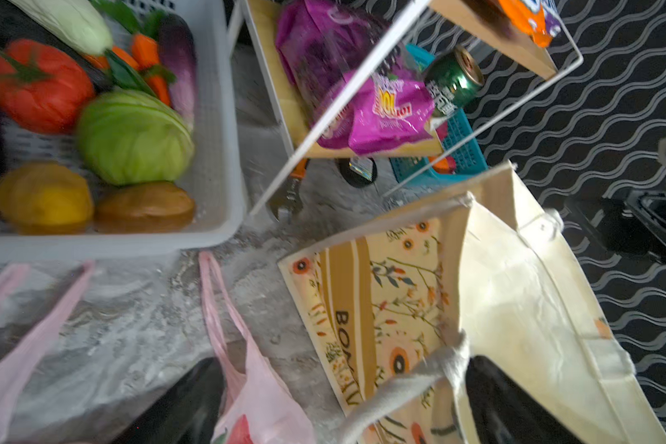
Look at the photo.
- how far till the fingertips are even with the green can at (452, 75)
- In the pointing direction, the distance still to close between the jaws and the green can at (452, 75) is 29.2cm.
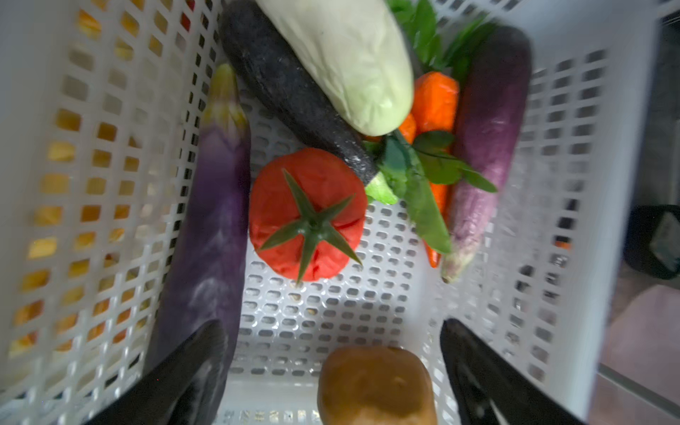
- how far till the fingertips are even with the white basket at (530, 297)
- In the pointing direction, the distance still to close between the jaws and the white basket at (530, 297) is 4.2cm.
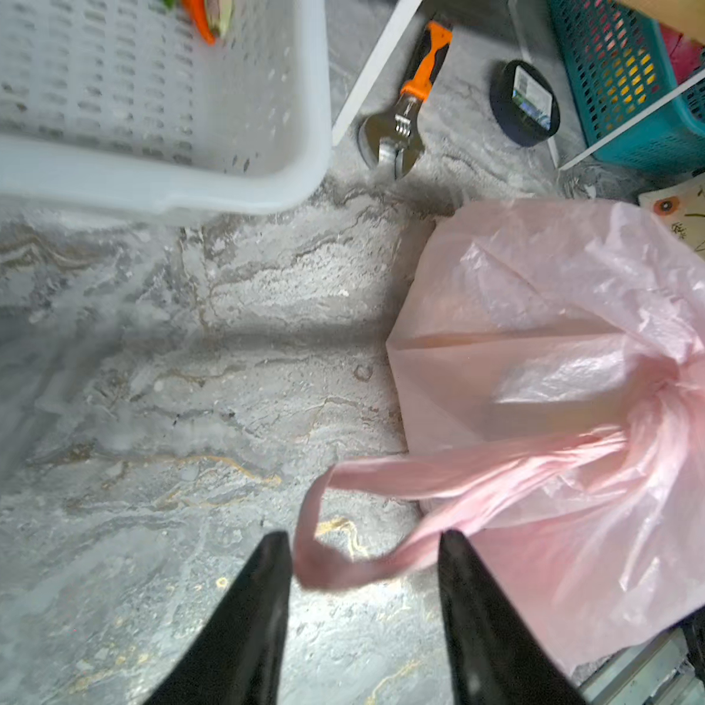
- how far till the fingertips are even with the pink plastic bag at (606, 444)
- In the pointing direction, the distance still to close between the jaws and the pink plastic bag at (606, 444) is 5.5cm.
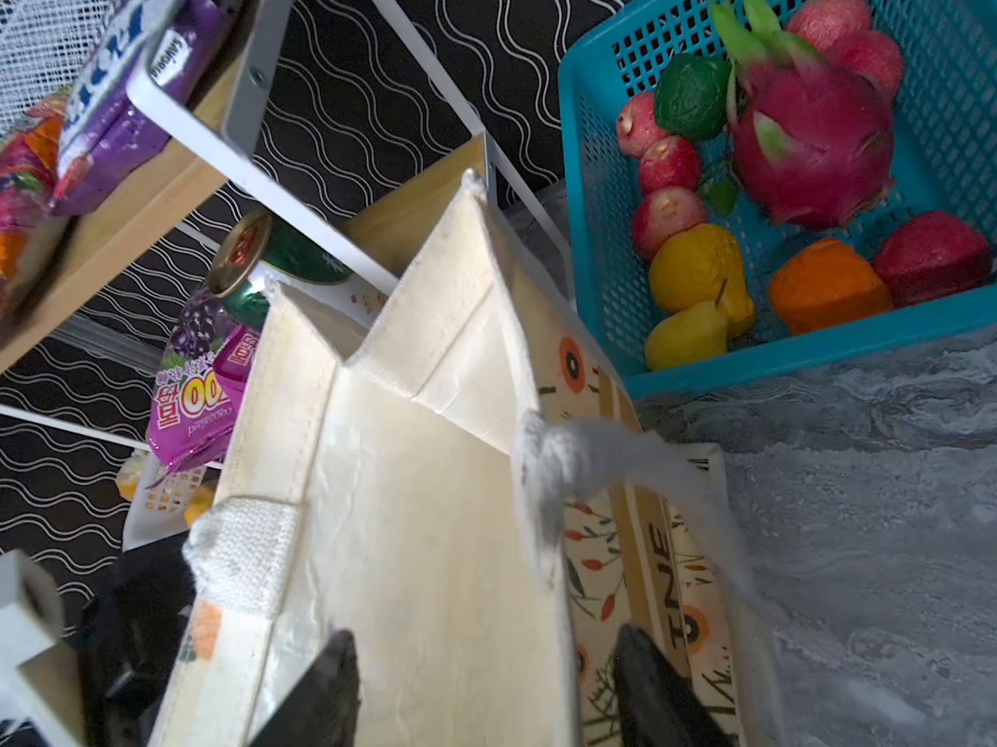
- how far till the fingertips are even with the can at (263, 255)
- In the pointing direction, the distance still to close between the jaws and the can at (263, 255) is 19.2cm.
